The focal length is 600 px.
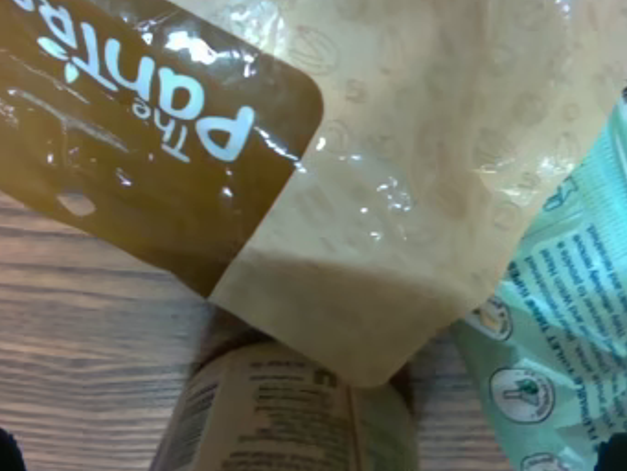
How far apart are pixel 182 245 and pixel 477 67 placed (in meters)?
0.06

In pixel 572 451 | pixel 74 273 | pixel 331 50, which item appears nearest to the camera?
pixel 331 50

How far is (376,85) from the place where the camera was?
9.1 centimetres

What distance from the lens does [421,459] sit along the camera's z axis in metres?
0.17

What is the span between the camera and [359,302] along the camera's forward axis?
0.12 meters

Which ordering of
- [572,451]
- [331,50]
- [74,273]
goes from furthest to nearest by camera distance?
1. [74,273]
2. [572,451]
3. [331,50]

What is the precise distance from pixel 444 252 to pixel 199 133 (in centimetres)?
4.7

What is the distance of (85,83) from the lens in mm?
99

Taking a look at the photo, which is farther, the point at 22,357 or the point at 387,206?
the point at 22,357

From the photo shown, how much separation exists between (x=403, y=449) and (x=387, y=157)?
0.07 metres

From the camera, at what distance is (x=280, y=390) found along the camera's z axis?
0.13 meters

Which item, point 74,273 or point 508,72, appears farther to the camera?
point 74,273

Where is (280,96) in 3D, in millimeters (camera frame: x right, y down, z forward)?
(-5, -21, 91)

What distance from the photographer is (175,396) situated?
17.0 centimetres

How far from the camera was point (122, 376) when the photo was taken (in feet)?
0.55

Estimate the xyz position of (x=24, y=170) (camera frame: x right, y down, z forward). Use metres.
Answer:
(-0.058, -0.013, 0.120)

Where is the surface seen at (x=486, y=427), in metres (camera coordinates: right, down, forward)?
(0.048, 0.053, 0.165)

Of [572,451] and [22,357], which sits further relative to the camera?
[22,357]

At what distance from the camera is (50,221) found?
0.15 metres

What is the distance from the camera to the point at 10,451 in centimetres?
9.3

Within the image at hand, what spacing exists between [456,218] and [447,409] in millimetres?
80

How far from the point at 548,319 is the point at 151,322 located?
0.327ft

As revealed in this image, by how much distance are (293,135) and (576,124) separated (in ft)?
0.15
